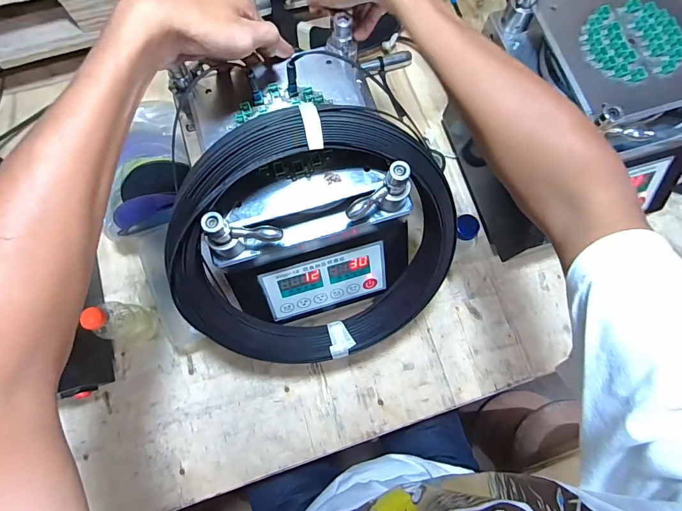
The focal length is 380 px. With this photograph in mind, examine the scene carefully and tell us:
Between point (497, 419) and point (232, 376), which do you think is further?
point (497, 419)

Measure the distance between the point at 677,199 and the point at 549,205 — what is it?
22.74 inches

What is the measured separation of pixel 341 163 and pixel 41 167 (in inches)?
9.50

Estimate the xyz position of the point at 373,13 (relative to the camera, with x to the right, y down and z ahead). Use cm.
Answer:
(3.6, -26.8, 42.3)

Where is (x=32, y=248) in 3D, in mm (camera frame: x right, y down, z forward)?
(-169, -4, 209)

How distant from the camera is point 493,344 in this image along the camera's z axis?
2.005 ft

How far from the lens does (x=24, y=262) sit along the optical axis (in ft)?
0.676

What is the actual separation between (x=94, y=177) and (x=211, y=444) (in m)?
0.462

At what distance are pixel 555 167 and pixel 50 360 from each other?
0.357m

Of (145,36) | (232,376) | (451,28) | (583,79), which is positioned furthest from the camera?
(232,376)

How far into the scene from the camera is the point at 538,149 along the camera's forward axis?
0.289 m

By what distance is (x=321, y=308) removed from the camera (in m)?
0.507

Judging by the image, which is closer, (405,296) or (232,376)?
(405,296)

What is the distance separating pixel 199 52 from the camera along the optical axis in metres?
0.291

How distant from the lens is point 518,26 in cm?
45.5

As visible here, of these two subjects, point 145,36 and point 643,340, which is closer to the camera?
point 643,340

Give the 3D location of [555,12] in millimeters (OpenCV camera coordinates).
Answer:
(239, -271, 426)

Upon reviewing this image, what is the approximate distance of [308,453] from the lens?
22.14 inches

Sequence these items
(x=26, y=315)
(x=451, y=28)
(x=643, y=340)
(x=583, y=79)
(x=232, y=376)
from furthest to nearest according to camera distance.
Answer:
(x=232, y=376)
(x=583, y=79)
(x=451, y=28)
(x=643, y=340)
(x=26, y=315)

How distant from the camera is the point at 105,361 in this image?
558 mm

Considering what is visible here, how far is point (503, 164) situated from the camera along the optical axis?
313mm

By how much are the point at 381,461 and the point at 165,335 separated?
384 mm

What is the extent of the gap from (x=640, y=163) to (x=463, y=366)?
0.381 meters
